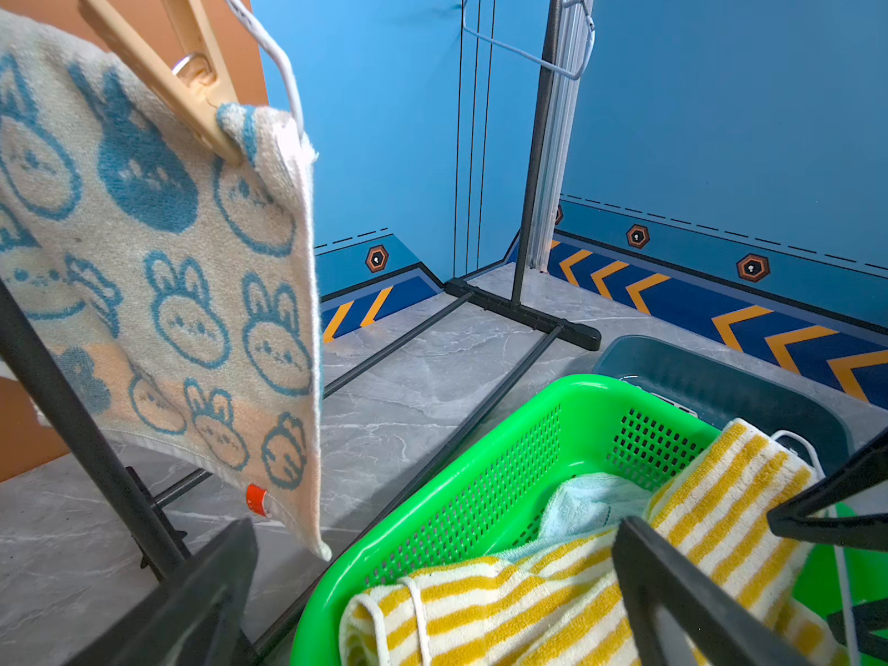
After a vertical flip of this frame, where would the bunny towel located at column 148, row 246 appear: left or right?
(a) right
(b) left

(b) left

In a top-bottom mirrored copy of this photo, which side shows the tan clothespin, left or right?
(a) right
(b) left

(b) left

